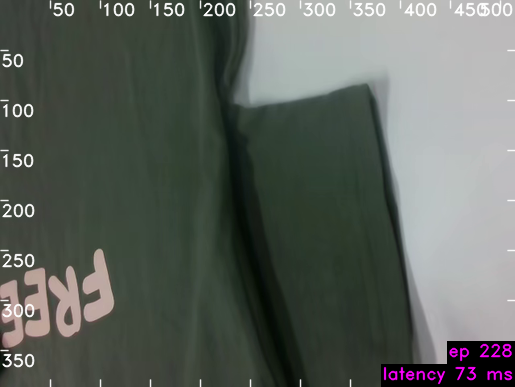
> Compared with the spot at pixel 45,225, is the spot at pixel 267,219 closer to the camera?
yep
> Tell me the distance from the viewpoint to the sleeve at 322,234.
About 0.251 metres.
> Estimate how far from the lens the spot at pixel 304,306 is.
It's 0.253 metres away.
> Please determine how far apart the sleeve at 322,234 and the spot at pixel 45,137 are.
~0.271 metres
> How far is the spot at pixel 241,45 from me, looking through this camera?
Close to 0.293 metres.
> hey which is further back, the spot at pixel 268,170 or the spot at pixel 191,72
the spot at pixel 191,72
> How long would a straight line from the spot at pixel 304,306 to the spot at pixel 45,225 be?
Around 0.246 metres.
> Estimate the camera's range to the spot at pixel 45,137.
0.408 metres.
